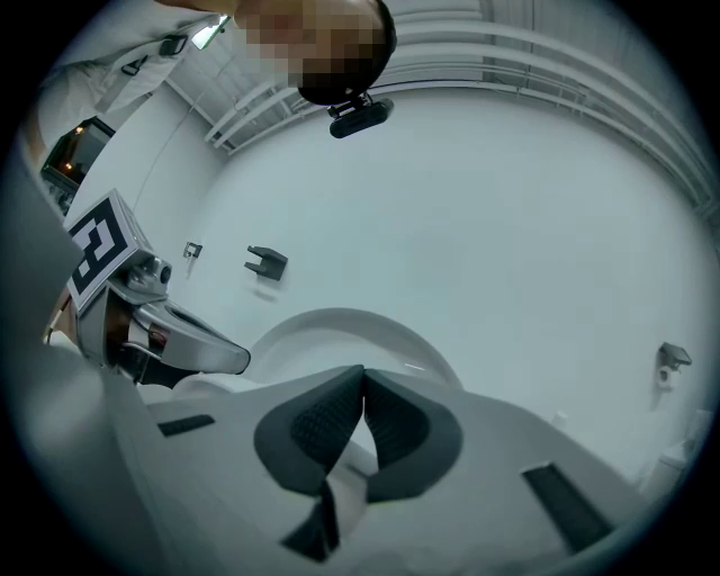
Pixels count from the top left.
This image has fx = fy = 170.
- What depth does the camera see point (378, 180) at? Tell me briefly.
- Point (378, 180) is at a depth of 64.0 cm.
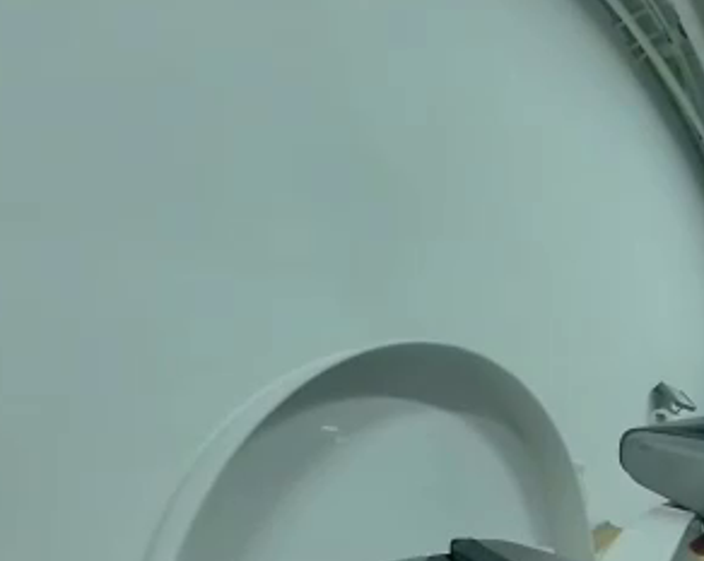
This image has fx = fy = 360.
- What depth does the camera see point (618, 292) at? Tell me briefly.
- Point (618, 292) is at a depth of 84.3 cm.
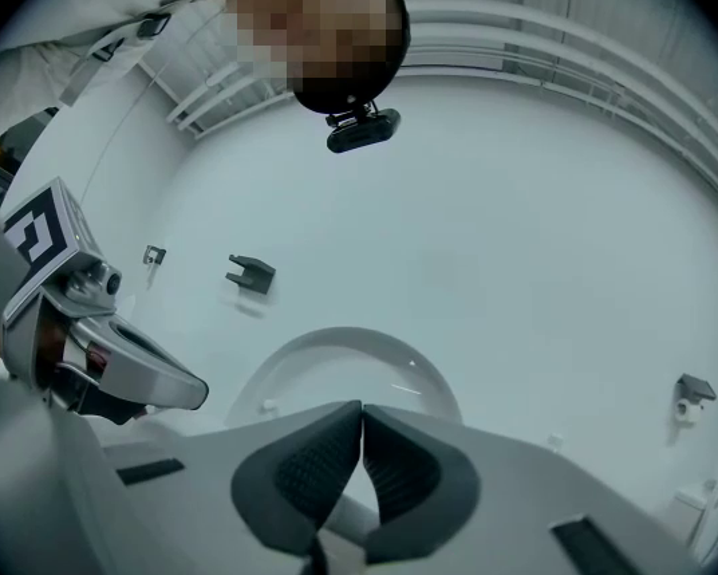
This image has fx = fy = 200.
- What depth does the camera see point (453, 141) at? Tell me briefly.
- Point (453, 141) is at a depth of 73.1 cm.
